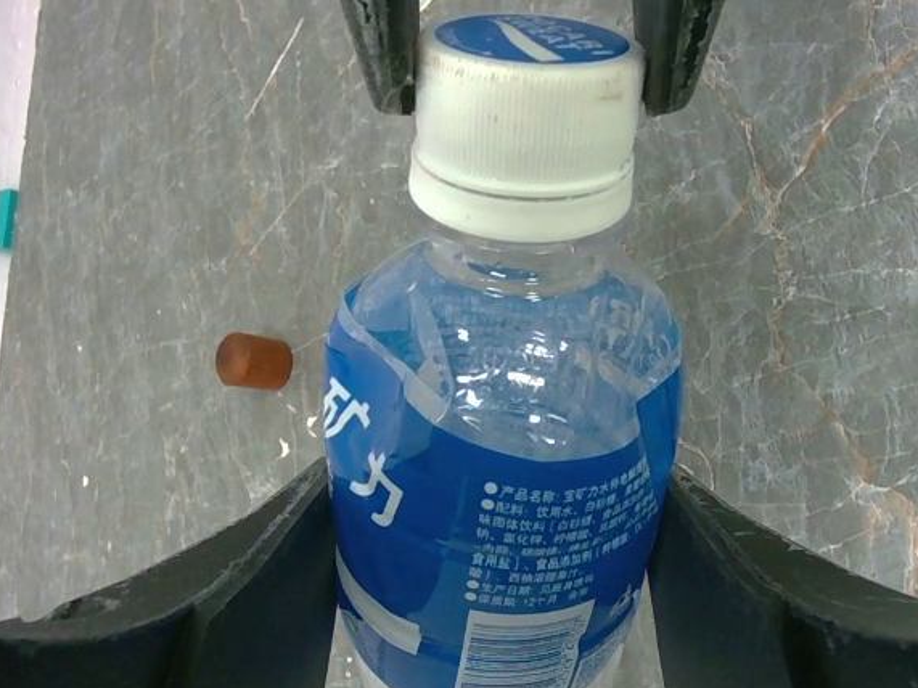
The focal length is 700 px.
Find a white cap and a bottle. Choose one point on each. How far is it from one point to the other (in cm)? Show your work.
White cap: at (528, 79), depth ≈ 7.7 cm
Bottle: at (504, 397), depth ≈ 9.6 cm
Difference across the image ≈ 3.6 cm
Depth difference = 9.6 - 7.7 = 1.9 cm
Total distance = sqrt(difference across the image^2 + depth difference^2) = sqrt(3.6^2 + 1.9^2) = 4.1 cm
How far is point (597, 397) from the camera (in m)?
0.098
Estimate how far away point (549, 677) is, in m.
0.121
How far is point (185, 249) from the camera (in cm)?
44.7
